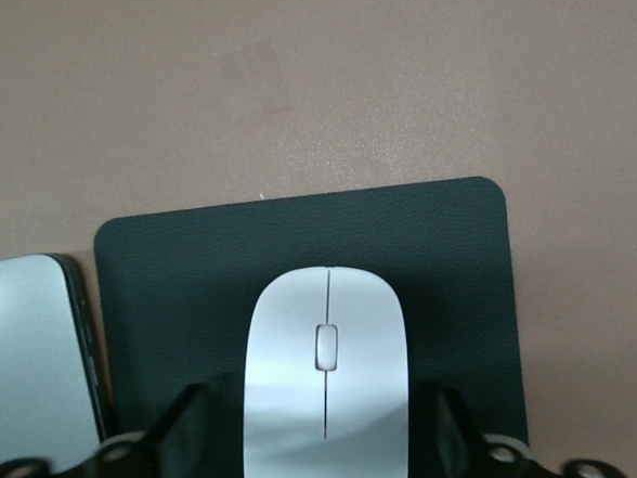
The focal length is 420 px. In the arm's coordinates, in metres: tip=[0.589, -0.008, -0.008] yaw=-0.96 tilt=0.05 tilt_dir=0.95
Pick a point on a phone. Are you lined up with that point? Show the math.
Phone: at (54, 420)
Where the gripper would land: (323, 398)
Error right in the image ≈ -0.099 m
Error up in the image ≈ -0.002 m
Image right, in the arm's axes = (cos(yaw), sin(yaw)) = (cos(-0.96), sin(-0.96)) = (0.574, -0.819)
Image up, in the arm's axes = (-sin(yaw), cos(yaw)) = (0.819, 0.574)
Move = error right * image right + error up * image up = -0.099 * (0.574, -0.819) + (-0.002) * (0.819, 0.574) = (-0.058, 0.080) m
New position = tip + move = (0.589, -0.008) + (-0.058, 0.080) = (0.531, 0.072) m
Distance to move = sqrt((-0.058)^2 + 0.080^2) = 0.099 m
Lined up (within 0.02 m)? 0.099 >= 0.02, so no
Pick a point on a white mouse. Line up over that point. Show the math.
White mouse: at (326, 395)
Where the gripper would land: (323, 398)
Error right in the image ≈ 0.003 m
Error up in the image ≈ 0.011 m
Image right, in the arm's axes = (cos(yaw), sin(yaw)) = (cos(-0.96), sin(-0.96)) = (0.574, -0.819)
Image up, in the arm's axes = (-sin(yaw), cos(yaw)) = (0.819, 0.574)
Move = error right * image right + error up * image up = 0.003 * (0.574, -0.819) + 0.011 * (0.819, 0.574) = (0.011, 0.004) m
New position = tip + move = (0.589, -0.008) + (0.011, 0.004) = (0.600, -0.004) m
Distance to move = sqrt(0.011^2 + 0.004^2) = 0.012 m
Lined up before the move (within 0.02 m)? 0.012 < 0.02, so yes
